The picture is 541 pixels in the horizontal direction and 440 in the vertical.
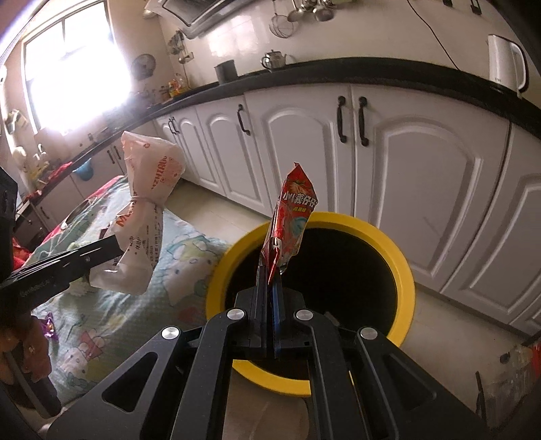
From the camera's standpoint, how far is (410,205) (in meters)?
0.463

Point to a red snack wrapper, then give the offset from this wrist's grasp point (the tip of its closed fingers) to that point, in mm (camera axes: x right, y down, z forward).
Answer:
[294, 217], offset (16, -40, 8)

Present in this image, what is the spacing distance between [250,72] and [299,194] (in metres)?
1.448

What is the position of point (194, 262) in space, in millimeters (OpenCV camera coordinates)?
(-99, 54, 261)

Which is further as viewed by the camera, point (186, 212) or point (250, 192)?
point (186, 212)

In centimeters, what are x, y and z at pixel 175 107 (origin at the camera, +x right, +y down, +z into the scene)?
(-54.4, -66.9, 99.1)

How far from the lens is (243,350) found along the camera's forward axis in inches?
2.63

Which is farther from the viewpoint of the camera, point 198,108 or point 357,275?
point 198,108

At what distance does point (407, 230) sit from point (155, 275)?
0.623m

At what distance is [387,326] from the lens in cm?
20.5

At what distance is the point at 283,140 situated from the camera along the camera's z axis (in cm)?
65.9

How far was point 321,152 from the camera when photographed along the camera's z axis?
1.914ft

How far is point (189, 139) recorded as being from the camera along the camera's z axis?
3.785 feet

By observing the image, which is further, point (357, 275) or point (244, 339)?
point (357, 275)

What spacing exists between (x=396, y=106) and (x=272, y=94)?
372 mm

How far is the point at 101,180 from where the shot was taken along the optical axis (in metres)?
1.227

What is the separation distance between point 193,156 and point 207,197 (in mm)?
349

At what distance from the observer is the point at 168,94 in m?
1.693
